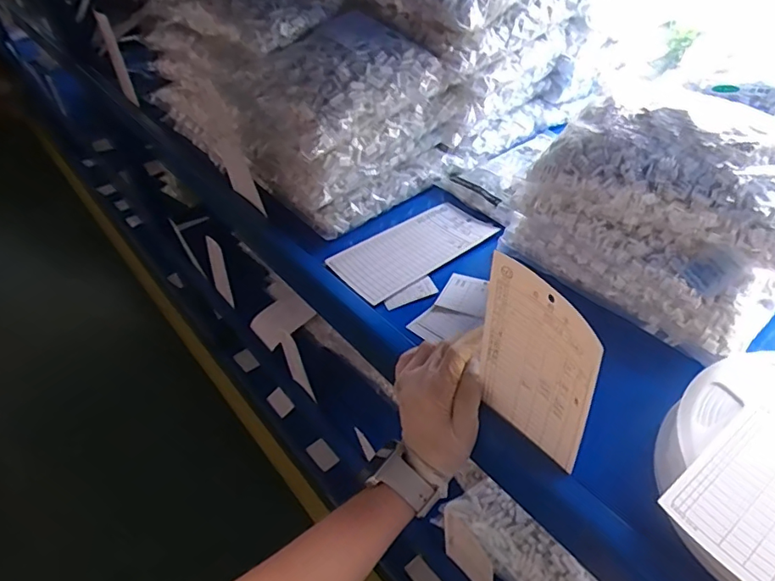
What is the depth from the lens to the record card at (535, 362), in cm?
34.8
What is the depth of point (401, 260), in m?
0.574
